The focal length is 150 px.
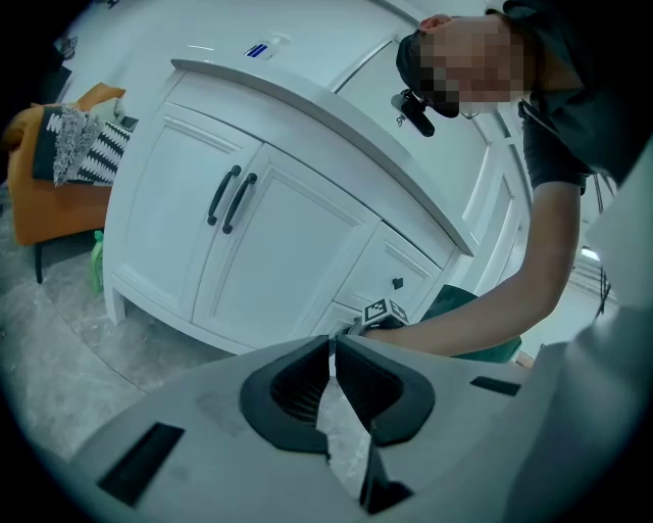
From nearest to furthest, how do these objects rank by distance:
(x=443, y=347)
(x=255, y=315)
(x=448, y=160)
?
(x=443, y=347), (x=255, y=315), (x=448, y=160)

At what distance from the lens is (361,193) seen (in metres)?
0.310

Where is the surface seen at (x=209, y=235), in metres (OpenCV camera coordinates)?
(-0.236, -0.051, 0.263)

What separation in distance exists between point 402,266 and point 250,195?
0.392 meters

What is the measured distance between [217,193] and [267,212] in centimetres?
9.9

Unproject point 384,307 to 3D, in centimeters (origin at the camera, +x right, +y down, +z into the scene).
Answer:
(11.7, 9.9, 30.7)

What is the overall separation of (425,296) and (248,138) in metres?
0.625

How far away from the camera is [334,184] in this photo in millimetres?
293

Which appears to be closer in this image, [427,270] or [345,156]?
[345,156]

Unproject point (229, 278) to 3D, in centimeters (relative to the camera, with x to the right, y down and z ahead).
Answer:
(-21.1, 3.7, 29.6)

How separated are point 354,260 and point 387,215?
0.431 ft

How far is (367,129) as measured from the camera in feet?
0.779

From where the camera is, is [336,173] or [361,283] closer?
[336,173]

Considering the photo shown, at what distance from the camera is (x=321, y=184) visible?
0.287 metres

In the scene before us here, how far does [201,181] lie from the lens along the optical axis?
0.754 feet

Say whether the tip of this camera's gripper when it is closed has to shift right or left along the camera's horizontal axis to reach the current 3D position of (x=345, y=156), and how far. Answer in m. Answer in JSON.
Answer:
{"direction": "right", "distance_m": 0.027}

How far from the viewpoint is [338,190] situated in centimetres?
29.8

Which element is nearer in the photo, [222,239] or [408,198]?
[222,239]

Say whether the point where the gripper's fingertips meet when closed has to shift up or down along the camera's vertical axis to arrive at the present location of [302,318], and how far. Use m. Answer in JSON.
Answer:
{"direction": "down", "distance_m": 0.086}

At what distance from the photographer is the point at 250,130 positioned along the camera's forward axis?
0.223m

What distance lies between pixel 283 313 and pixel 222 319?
150 mm

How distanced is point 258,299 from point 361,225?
0.929ft

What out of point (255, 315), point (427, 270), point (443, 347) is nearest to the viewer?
point (443, 347)

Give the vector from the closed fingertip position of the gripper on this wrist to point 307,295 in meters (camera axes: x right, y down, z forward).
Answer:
(-0.055, 0.026, 0.238)

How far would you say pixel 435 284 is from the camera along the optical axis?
0.445 meters

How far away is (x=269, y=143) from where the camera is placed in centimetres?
24.2

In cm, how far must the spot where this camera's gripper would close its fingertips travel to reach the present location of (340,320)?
29.7
